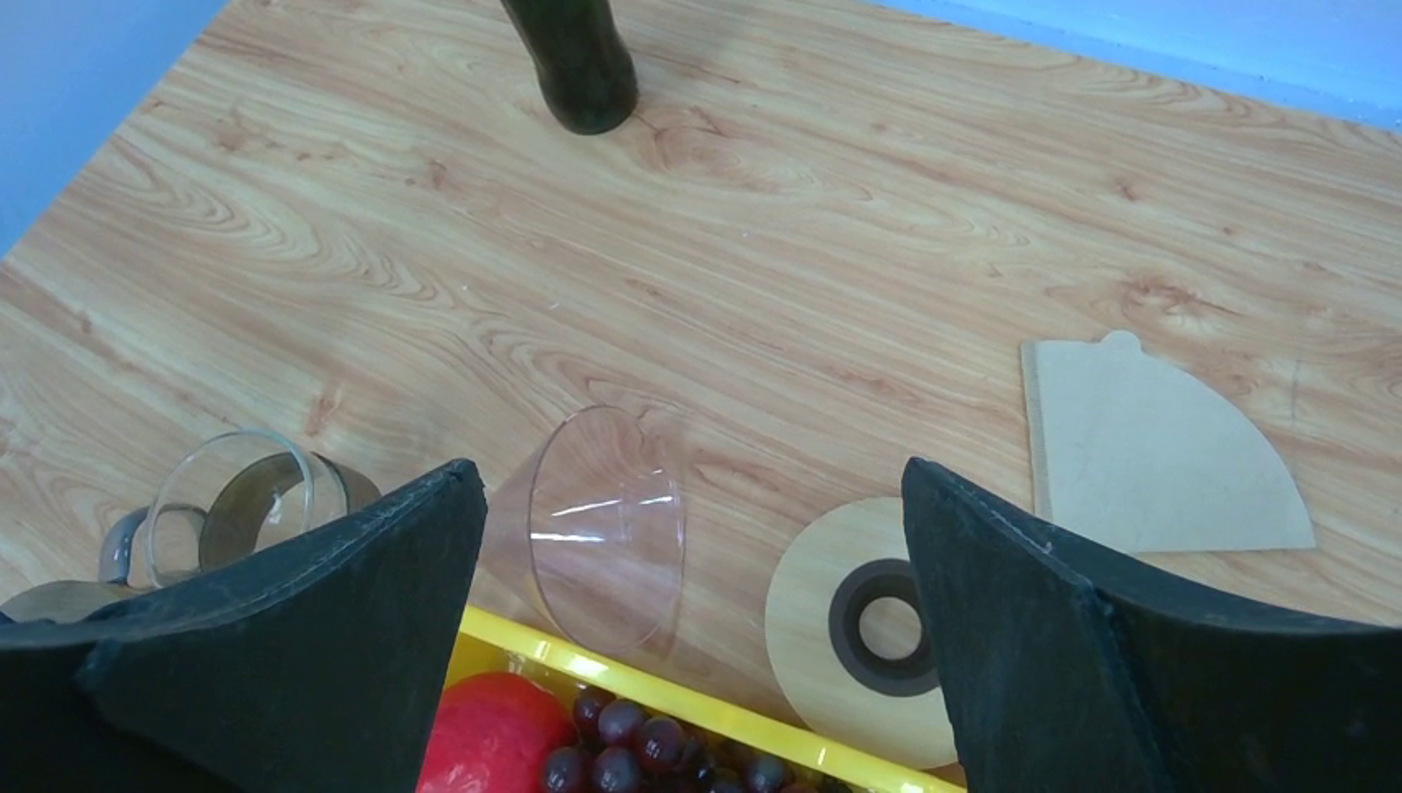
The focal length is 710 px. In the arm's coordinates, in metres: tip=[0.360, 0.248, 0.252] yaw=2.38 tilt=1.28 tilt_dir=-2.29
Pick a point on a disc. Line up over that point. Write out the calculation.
Disc: pixel (863, 694)
Going straight down, the gripper lands at: (749, 605)
Error right in the picture ~ 0.052 m
Error up in the picture ~ -0.043 m
Picture right, in the arm's axes = (cos(yaw), sin(yaw)) = (cos(2.38), sin(2.38)) = (-0.724, 0.690)
Picture up, in the arm's axes = (-sin(yaw), cos(yaw)) = (-0.690, -0.724)
Move = error right * picture right + error up * picture up = 0.052 * (-0.724, 0.690) + (-0.043) * (-0.690, -0.724) = (-0.008, 0.067) m
New position = tip + move = (0.360, 0.248) + (-0.008, 0.067) = (0.352, 0.315) m
Length of the move = sqrt((-0.008)**2 + 0.067**2) = 0.067 m
Lined up before the move (within 0.02 m)? 0.067 >= 0.02, so no
